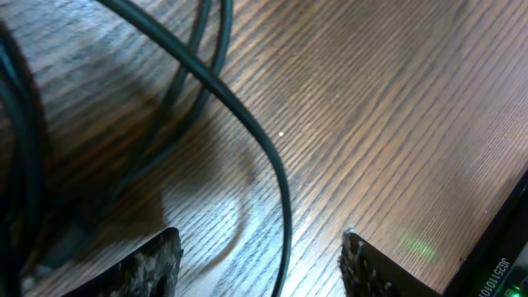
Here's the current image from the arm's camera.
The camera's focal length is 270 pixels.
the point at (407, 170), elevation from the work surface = 0.0 in.
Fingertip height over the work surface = 1.0 in.
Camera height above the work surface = 4.0 in.
